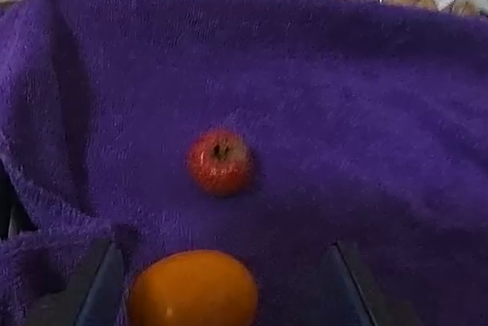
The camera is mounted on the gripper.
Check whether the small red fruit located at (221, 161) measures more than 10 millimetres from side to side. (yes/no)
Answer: yes
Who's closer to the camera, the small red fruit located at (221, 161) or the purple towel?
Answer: The small red fruit is closer to the camera.
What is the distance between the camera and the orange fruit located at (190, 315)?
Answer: Depth: 120 millimetres.
